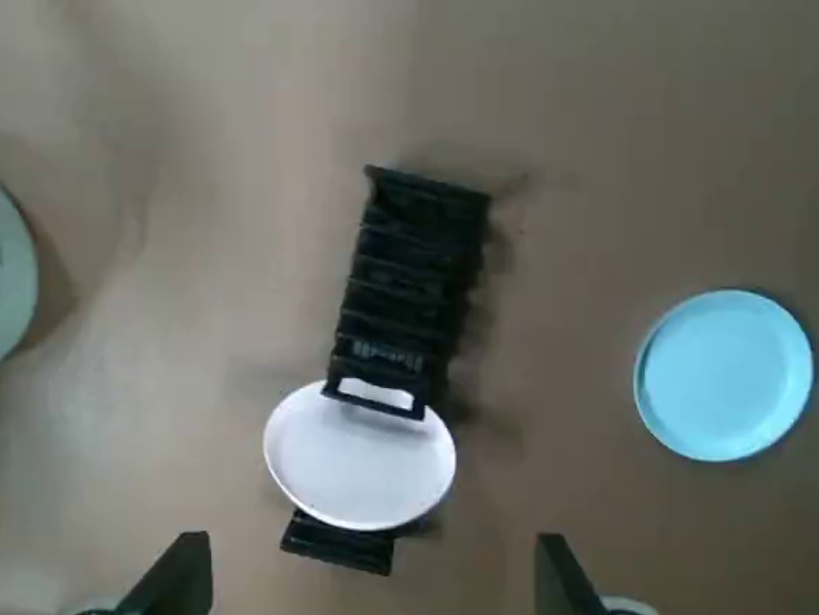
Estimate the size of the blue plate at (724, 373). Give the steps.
Real span ~ 18.6 cm
Edges: (634, 375), (814, 375)
Span in pixels = 814 - 634 = 180 px
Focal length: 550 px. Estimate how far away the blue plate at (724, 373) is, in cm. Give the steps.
Distance from the camera = focal length * real span / span in pixels = 550 * 18.6 / 180 = 56.8 cm
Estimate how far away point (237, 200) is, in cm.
59.3
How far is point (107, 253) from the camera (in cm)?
60.9
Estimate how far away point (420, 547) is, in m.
0.65
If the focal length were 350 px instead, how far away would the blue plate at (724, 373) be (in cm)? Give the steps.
Distance from the camera = focal length * real span / span in pixels = 350 * 18.6 / 180 = 36.2 cm
